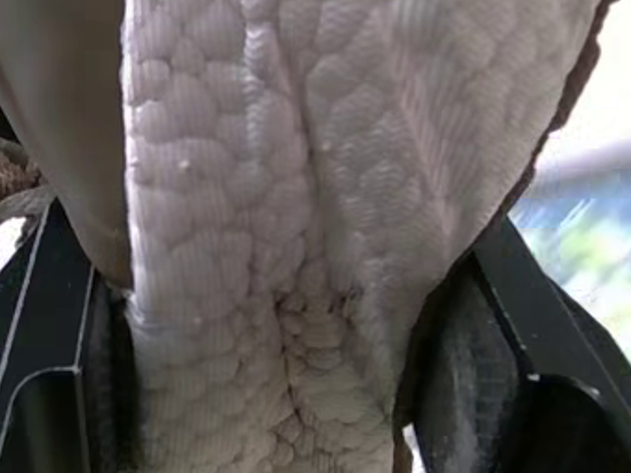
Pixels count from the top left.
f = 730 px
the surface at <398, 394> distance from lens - 0.08 m
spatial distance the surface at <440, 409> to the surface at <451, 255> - 0.02 m
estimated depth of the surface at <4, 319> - 0.06 m
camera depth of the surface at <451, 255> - 0.07 m
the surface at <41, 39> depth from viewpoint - 0.06 m
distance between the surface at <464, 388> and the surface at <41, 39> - 0.05 m
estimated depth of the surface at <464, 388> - 0.08 m
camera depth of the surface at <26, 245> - 0.07 m
